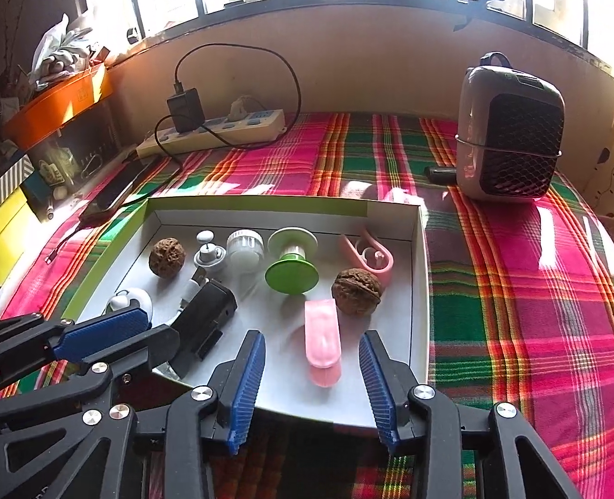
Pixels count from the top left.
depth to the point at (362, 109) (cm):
44
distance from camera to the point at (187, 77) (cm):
43
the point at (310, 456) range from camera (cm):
12
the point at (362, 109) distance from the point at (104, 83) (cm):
50
